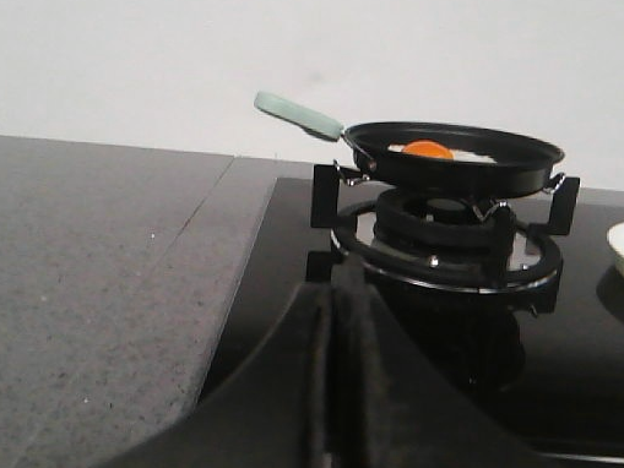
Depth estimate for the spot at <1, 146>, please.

69.5 cm

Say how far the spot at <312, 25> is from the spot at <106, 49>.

23.9 cm

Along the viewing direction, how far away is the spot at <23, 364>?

30.2 cm

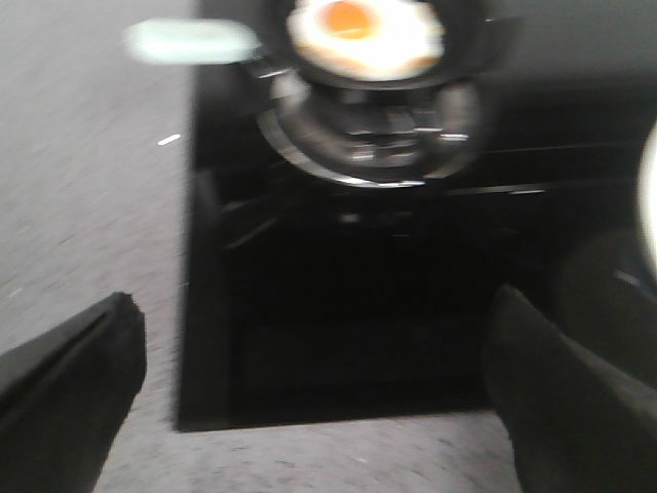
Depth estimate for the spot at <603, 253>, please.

33.3 cm

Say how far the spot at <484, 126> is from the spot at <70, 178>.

30.8 cm

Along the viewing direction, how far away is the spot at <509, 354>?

9.3 cm

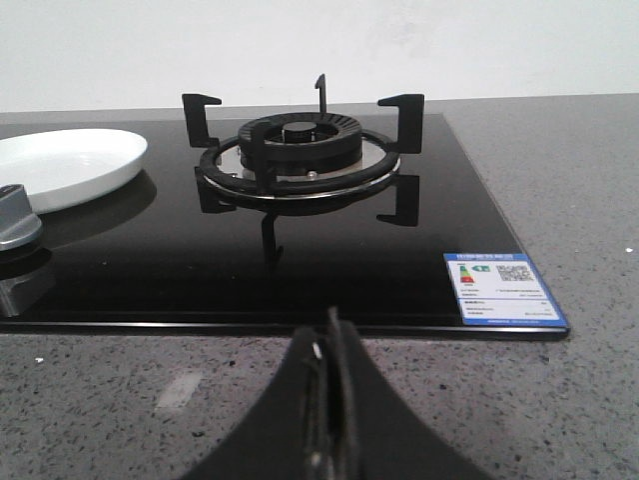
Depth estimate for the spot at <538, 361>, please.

21.7 cm

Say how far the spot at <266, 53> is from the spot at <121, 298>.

49.5 cm

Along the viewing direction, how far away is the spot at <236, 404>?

20.2 cm

